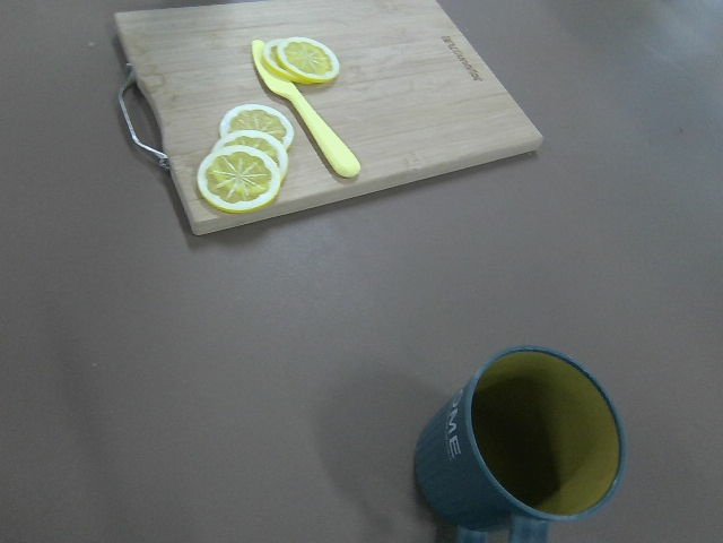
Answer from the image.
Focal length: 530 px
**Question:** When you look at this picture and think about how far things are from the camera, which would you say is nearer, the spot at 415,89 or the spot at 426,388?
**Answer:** spot at 426,388

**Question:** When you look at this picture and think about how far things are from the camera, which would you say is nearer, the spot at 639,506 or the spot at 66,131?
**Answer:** spot at 639,506

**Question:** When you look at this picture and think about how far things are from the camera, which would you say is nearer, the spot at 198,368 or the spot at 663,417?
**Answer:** spot at 198,368

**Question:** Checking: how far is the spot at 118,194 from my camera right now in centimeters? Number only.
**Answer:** 38.2

